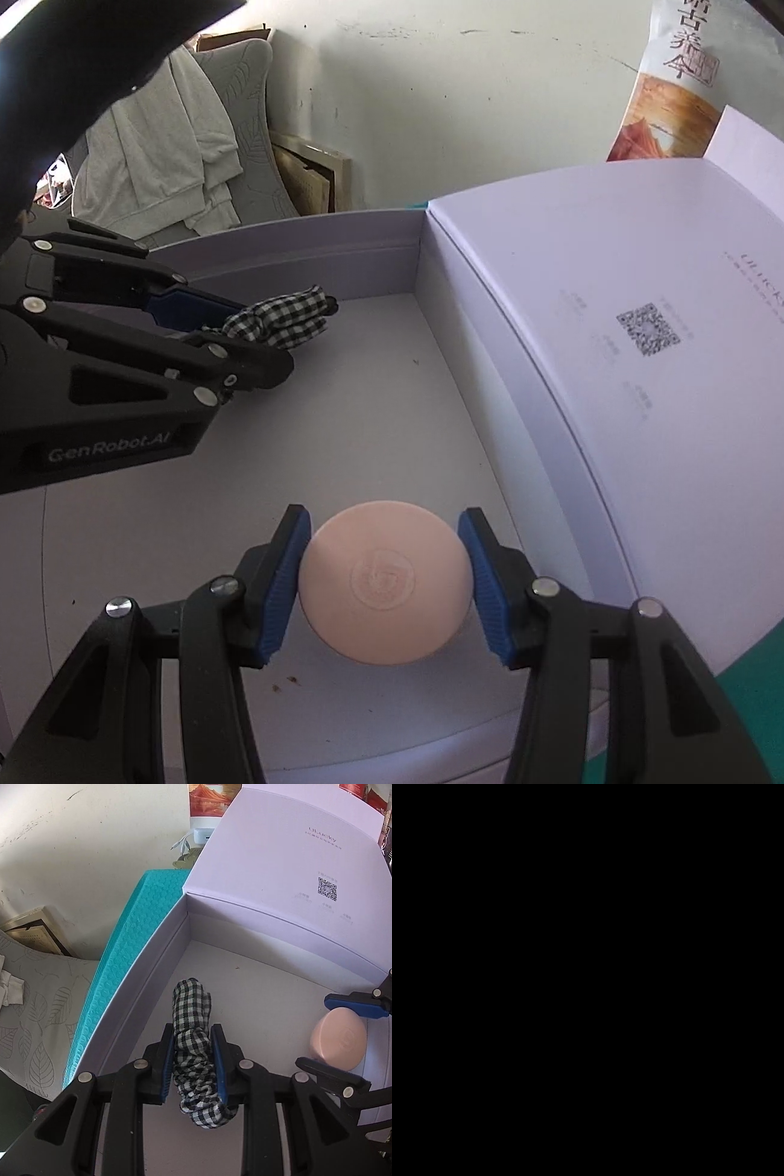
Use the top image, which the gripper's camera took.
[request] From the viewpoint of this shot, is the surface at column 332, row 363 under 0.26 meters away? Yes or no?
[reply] yes
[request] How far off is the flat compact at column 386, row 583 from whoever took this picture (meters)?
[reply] 0.089 meters
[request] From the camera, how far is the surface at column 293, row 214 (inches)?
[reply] 27.3 inches
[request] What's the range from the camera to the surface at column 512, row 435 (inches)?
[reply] 5.4 inches
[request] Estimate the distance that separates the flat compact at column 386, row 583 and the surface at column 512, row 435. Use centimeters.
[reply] 7.5 centimeters
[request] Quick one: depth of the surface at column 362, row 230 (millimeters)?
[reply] 175 millimeters
